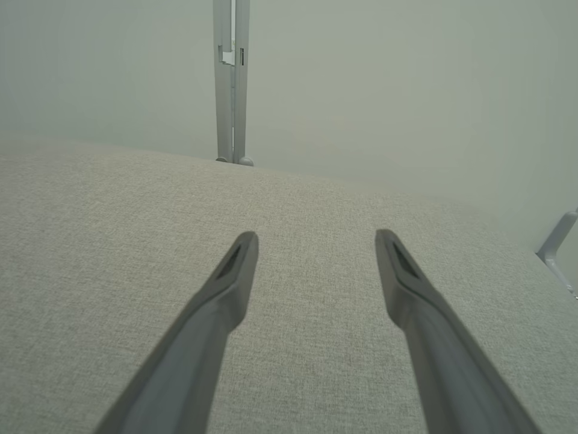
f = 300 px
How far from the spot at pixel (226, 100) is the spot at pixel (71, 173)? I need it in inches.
17.5 inches.
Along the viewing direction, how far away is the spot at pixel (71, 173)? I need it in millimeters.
376 millimeters.
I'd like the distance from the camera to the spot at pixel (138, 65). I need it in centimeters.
70.8 centimeters.
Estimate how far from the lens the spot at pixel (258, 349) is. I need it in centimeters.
20.9 centimeters.
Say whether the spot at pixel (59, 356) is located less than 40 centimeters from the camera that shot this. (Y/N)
Y.
